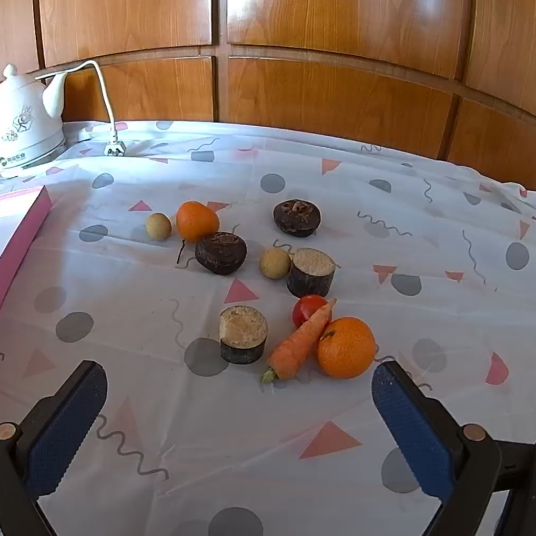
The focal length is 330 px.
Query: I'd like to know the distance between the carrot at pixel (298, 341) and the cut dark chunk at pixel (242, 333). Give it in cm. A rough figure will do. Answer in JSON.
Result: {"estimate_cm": 3}
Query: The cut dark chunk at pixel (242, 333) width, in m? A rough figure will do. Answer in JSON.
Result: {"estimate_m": 0.03}
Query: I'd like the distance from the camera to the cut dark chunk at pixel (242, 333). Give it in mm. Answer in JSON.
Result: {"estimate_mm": 197}
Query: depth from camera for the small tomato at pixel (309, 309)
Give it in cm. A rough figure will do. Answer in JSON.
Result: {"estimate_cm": 22}
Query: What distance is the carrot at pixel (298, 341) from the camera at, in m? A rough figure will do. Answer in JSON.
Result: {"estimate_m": 0.19}
